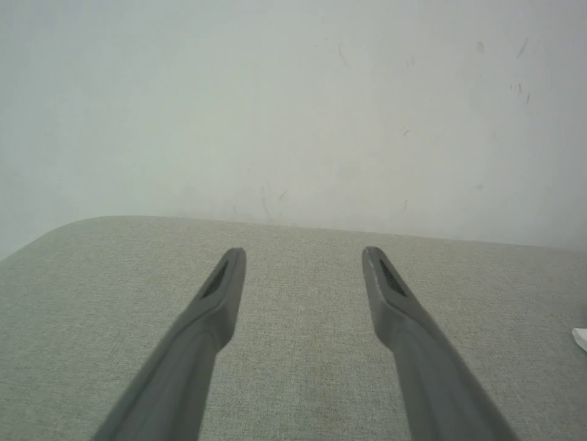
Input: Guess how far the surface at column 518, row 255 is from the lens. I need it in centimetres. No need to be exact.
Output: The surface at column 518, row 255 sits about 35 centimetres away.
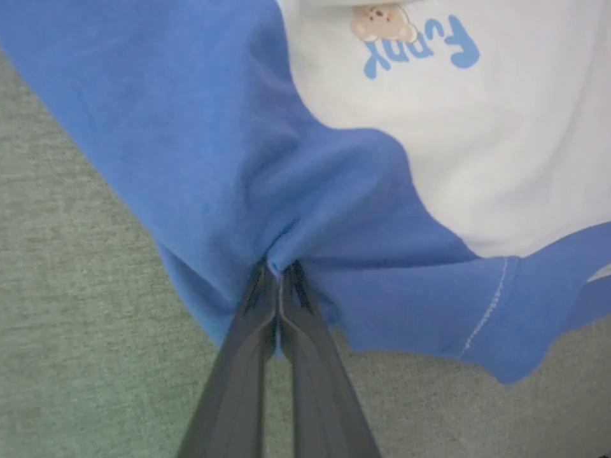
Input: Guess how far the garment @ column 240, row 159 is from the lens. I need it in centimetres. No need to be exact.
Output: The garment @ column 240, row 159 sits about 9 centimetres away.
